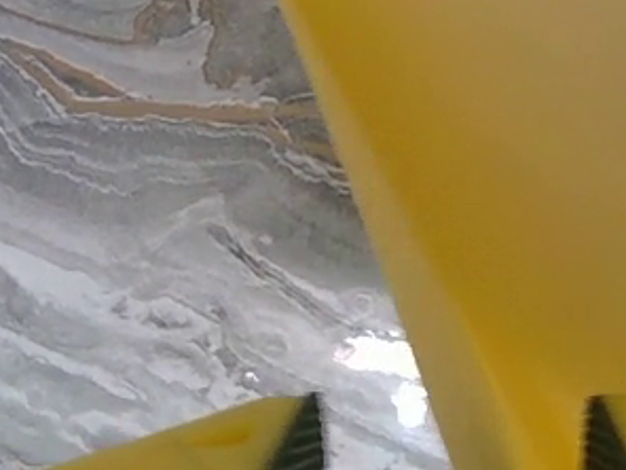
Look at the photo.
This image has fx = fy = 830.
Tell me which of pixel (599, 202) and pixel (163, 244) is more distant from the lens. Pixel (163, 244).
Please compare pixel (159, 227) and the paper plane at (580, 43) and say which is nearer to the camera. The paper plane at (580, 43) is closest.
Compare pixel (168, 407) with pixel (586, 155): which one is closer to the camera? The closer one is pixel (586, 155).
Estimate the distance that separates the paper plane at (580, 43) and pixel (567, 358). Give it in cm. I get 4.4 cm.
